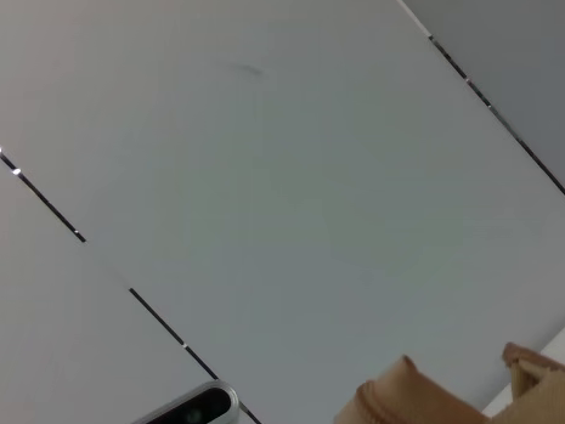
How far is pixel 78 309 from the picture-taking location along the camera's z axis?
28.58 inches

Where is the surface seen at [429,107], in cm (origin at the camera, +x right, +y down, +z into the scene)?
(15.5, -11.0, 77.3)

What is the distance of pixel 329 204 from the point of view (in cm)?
76.0

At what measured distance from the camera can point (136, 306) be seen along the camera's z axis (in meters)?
0.733

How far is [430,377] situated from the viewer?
2.536ft

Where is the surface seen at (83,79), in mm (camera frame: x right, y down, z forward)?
(-192, -128, 727)

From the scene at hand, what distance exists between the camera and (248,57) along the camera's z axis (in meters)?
0.748

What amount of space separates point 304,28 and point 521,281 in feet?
1.157

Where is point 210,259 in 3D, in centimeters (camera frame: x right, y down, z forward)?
(-7.2, 4.8, 74.4)

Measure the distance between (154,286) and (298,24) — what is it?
0.301 meters

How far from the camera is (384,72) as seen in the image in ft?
2.516

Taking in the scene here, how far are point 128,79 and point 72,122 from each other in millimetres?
68

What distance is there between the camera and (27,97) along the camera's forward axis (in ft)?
2.364

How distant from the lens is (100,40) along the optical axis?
28.70 inches

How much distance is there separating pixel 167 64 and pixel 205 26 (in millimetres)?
55

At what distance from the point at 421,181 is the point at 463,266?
10.2 centimetres

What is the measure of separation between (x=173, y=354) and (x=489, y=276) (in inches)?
13.42

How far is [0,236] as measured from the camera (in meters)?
0.717
